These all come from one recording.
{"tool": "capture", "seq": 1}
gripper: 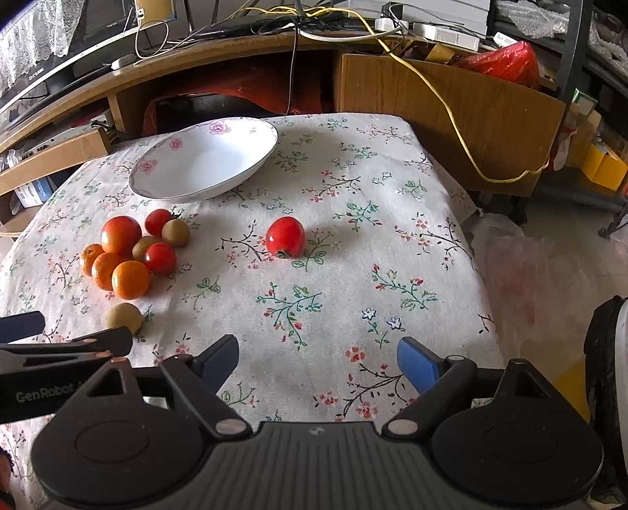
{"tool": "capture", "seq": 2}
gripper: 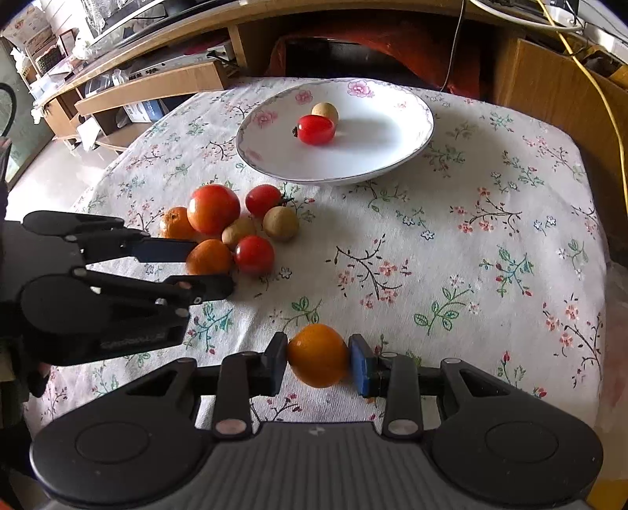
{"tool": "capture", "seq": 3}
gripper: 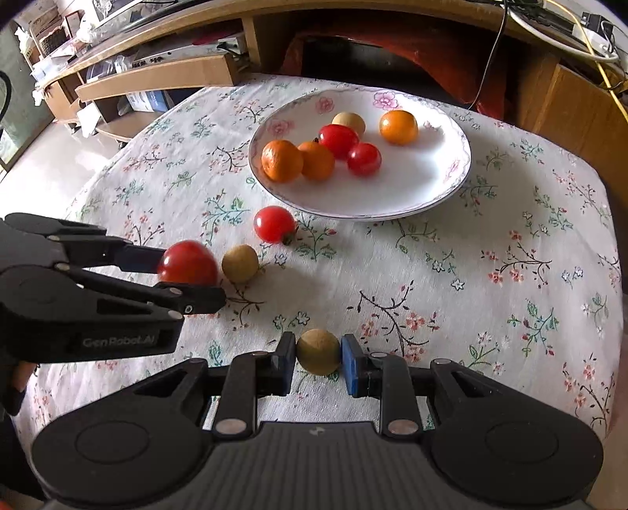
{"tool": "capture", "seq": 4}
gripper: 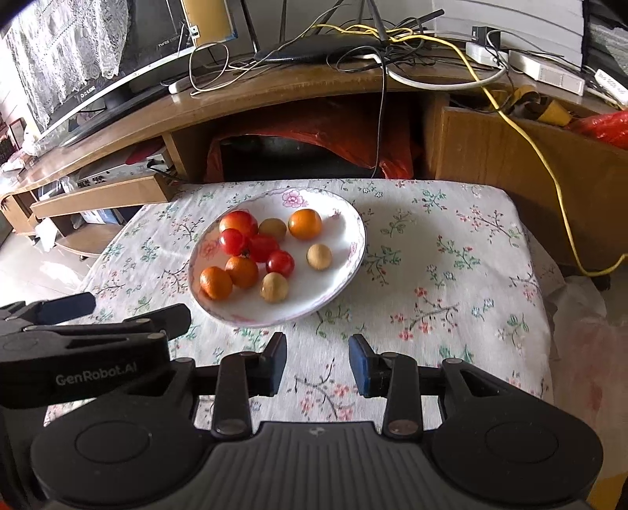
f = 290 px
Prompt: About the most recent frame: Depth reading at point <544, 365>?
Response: It's 17.2 cm away.

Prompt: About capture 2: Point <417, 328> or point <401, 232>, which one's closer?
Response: Point <417, 328>, by the look of it.

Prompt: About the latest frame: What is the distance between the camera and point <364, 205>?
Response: Maybe 33.9 cm.

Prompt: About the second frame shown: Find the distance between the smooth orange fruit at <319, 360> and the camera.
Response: 12.4 cm or so.

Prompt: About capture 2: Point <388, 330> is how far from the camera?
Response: Roughly 17.0 cm from the viewpoint.

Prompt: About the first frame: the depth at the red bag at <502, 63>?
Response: Roughly 30.1 cm.

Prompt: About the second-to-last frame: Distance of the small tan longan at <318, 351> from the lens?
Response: 13.4 cm.

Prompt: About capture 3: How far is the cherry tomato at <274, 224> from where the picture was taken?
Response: 19.7 cm or so.

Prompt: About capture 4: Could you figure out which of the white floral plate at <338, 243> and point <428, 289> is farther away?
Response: The white floral plate at <338, 243> is further.

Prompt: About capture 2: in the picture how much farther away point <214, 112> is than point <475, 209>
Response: About 14.7 cm.

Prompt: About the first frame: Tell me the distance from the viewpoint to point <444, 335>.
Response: Close to 17.7 cm.

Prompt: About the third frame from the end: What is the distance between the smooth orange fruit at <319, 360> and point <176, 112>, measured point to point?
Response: Estimated: 44.0 cm.

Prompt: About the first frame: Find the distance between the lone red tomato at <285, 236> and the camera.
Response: I'd say 21.6 cm.

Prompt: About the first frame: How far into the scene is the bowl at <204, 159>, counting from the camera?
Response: Roughly 33.2 cm from the viewpoint.

